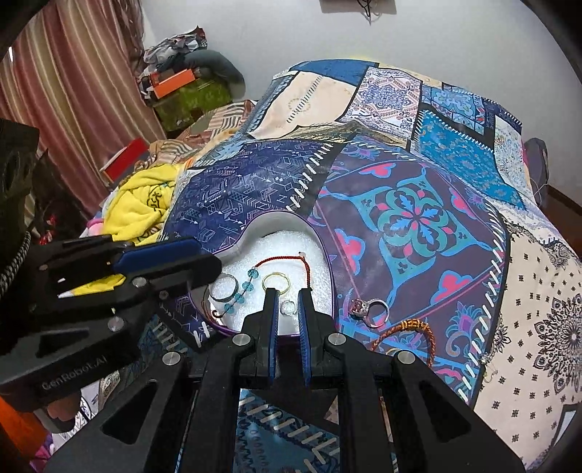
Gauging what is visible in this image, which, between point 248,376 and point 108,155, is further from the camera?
point 108,155

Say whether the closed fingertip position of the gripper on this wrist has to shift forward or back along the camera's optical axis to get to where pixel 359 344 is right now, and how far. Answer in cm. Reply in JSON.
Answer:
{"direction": "back", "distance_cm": 5.5}

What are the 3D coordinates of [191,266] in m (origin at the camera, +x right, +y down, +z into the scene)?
(-0.048, 0.013, 0.110)

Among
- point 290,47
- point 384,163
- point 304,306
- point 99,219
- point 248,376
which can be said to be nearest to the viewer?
point 248,376

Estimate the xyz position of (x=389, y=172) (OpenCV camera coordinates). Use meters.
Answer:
(0.104, -0.067, 0.197)

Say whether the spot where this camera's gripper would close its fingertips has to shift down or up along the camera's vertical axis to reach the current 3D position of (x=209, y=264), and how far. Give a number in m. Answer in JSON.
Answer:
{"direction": "up", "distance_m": 0.024}

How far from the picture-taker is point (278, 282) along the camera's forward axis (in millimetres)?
151

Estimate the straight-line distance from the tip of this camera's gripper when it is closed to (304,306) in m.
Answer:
0.03

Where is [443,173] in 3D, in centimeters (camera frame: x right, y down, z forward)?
(18.0, -7.6, 19.8)

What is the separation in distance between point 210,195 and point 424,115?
49.5 cm

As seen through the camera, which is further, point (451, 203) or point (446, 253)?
point (451, 203)

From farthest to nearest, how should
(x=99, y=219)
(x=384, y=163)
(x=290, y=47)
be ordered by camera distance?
1. (x=290, y=47)
2. (x=99, y=219)
3. (x=384, y=163)

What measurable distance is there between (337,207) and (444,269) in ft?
0.36

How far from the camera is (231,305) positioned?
0.14 meters

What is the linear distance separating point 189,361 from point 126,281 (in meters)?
0.05

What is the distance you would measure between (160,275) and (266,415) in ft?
0.36

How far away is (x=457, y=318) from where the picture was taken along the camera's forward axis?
127 mm

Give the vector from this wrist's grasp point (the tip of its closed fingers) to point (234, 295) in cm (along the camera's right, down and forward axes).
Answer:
(-3.5, 0.1, 1.8)

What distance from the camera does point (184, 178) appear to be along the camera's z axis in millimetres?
354

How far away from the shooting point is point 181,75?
3.416ft

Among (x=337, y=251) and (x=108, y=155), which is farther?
(x=108, y=155)

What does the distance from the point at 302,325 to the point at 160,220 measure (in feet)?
1.42

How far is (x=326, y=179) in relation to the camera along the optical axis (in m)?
0.21

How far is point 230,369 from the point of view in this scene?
0.06 m

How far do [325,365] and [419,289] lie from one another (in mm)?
117

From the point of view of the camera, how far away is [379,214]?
179mm

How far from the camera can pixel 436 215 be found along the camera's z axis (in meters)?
0.16
